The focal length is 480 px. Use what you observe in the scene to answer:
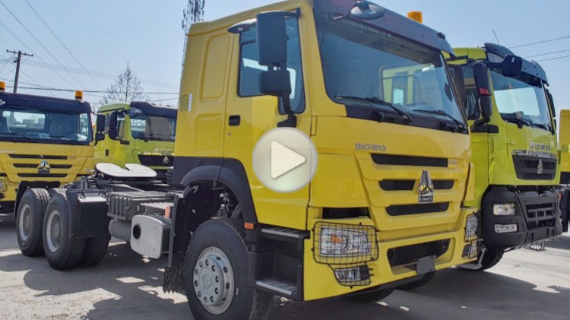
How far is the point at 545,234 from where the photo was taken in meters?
6.04

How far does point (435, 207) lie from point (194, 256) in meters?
2.12

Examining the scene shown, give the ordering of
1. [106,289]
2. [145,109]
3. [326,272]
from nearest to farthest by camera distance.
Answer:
[326,272]
[106,289]
[145,109]

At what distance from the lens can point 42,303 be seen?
4973 millimetres

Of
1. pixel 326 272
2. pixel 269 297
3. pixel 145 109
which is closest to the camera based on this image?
pixel 326 272

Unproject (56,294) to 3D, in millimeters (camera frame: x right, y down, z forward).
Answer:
(-2532, 1491, 5324)

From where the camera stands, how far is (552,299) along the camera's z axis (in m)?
5.75

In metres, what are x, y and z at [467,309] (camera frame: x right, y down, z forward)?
(2.01, 1.65, 5.28)

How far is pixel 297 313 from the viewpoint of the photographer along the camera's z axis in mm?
4789

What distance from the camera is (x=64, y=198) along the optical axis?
6496 millimetres

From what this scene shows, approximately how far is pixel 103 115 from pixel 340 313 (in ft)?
24.3

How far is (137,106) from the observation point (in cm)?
1090

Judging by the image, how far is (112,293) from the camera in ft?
17.8

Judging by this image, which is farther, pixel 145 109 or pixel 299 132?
pixel 145 109

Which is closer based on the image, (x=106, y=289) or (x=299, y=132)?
(x=299, y=132)

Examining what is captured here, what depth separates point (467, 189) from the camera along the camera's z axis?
4.48 m

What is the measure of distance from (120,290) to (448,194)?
150 inches

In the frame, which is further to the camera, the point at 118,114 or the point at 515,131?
the point at 118,114

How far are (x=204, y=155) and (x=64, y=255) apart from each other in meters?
3.14

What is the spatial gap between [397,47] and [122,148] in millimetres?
8247

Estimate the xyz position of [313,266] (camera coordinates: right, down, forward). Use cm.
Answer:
(19, 72, 324)

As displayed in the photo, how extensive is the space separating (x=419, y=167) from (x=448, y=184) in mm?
513

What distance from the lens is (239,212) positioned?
4.06 m
